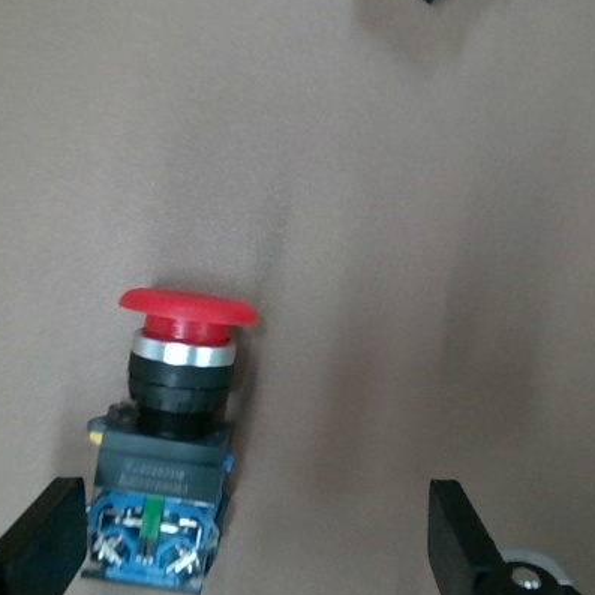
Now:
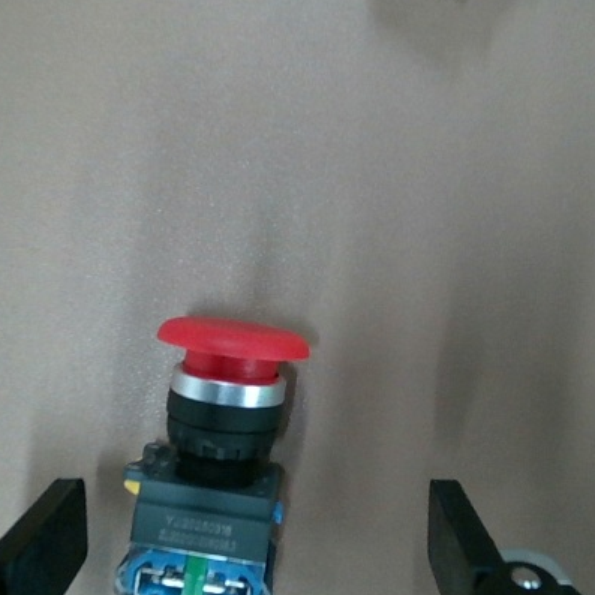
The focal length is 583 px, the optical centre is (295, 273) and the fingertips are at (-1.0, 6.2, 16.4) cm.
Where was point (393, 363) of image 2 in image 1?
[361, 341]
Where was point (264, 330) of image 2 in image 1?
[216, 298]
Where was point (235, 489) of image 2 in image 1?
[189, 440]
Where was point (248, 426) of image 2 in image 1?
[200, 383]
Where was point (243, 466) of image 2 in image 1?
[196, 420]
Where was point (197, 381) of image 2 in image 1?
[153, 343]
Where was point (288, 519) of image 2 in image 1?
[242, 471]
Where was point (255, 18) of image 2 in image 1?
[248, 13]
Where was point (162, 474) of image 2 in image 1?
[123, 427]
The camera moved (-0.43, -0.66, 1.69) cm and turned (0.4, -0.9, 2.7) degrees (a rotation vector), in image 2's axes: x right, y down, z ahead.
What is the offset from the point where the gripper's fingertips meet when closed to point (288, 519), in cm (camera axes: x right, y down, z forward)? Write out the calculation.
Match in image 1: (242, 471)
Lens distortion: small
With the camera's turn undone = (242, 471) rotated by (-0.4, 0.9, -2.7) degrees = (261, 477)
Disparity in y = 477 - 519 = -42 px
Pixels from centre = 477 - 273 = 204 px
Depth = (focal length * move down - pixels from centre * move ahead) / disparity = (583 * (-0.66) - 204 * 1.69) / (-42) = (-384.78 - 344.76) / (-42) = -729.54 / (-42) = 17.4 cm
Right of the camera = (x - centre x) * depth / focal length = (288 - 295) * 17.4 / 583 = -0.2 cm
Down from the camera = (y - centre y) * depth / focal length = (519 - 273) * 17.4 / 583 = 7.3 cm
From the fingertips = (right, down, depth) - fingertips = (-0.2, 7.3, 17.4) - (-1.0, 6.2, 16.4) = (0.8, 1.1, 1.0) cm
If I closed now, would that point be between the fingertips? maybe
